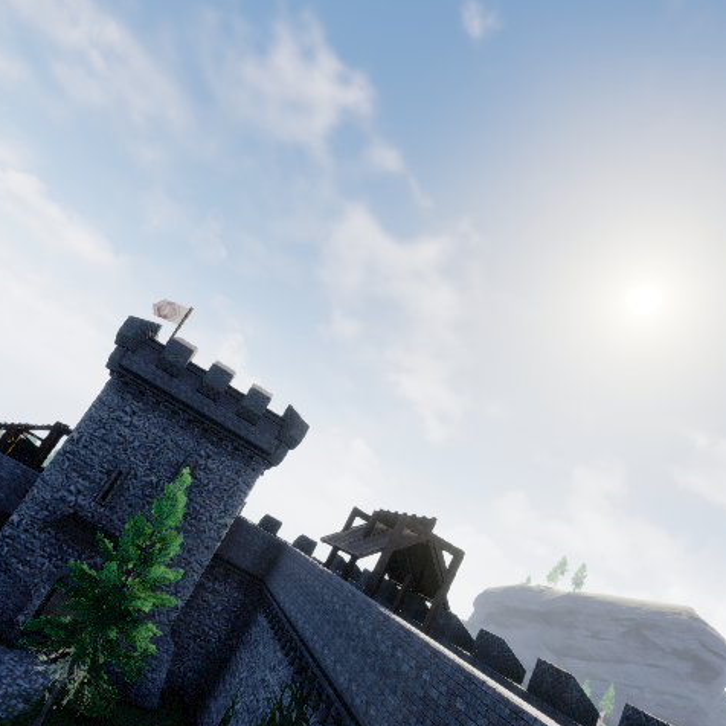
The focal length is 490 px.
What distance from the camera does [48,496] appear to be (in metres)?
23.7

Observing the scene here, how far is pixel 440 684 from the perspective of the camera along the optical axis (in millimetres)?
9934

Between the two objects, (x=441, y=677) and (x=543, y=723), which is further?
(x=441, y=677)

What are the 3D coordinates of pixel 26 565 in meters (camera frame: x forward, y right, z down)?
(22.62, -17.00, 10.29)

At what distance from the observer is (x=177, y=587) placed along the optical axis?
2461cm

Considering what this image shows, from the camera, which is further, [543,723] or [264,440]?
[264,440]

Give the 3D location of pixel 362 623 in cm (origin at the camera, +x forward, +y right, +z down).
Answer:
(1447, -5, 819)

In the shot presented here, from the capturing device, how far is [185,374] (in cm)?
2700

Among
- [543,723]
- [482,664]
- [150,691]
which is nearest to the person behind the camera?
[543,723]

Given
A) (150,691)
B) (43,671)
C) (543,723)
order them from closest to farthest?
(543,723), (43,671), (150,691)

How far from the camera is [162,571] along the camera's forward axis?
56.3 feet

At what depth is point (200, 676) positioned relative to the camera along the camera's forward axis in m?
26.4

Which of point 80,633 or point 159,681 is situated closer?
point 80,633

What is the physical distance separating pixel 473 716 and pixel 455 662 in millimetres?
1314

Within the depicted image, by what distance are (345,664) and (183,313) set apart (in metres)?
26.5

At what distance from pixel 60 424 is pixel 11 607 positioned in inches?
413

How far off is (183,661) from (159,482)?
1092 cm

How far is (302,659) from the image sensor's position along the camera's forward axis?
17.5m

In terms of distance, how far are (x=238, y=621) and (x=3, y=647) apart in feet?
39.2

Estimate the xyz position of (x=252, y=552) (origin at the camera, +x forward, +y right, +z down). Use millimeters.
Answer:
(28542, -6850, 11830)

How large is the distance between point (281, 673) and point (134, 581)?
7103 millimetres

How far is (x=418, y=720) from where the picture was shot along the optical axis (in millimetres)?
9775

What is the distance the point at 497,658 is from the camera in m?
14.9
